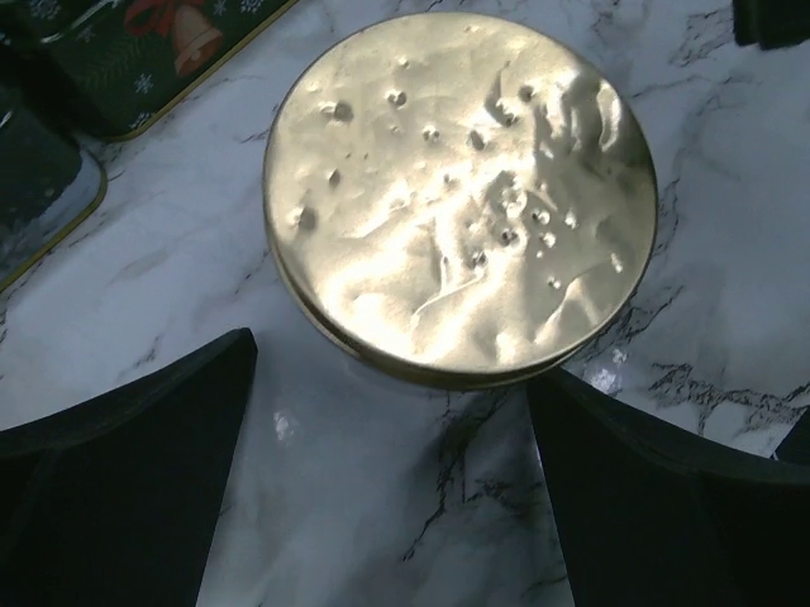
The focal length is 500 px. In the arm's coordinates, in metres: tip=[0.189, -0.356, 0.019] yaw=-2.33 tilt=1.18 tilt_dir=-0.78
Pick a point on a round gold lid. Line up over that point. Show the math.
Round gold lid: pixel (462, 196)
Going straight down, the gripper lands at: (387, 372)
Error right in the picture ~ 0.013 m
Error up in the picture ~ 0.025 m
Picture right, in the arm's axes = (cos(yaw), sin(yaw)) = (cos(-2.33), sin(-2.33)) = (-0.688, -0.725)
Picture up, in the arm's axes = (-sin(yaw), cos(yaw)) = (0.725, -0.688)
Move = error right * picture right + error up * picture up = 0.013 * (-0.688, -0.725) + 0.025 * (0.725, -0.688) = (0.009, -0.027) m
Goal = tip + move = (0.189, -0.356) + (0.009, -0.027) = (0.198, -0.383) m
Distance to move = sqrt(0.009**2 + (-0.027)**2) = 0.028 m
Already lined up (within 0.02 m)? 0.028 >= 0.02, so no
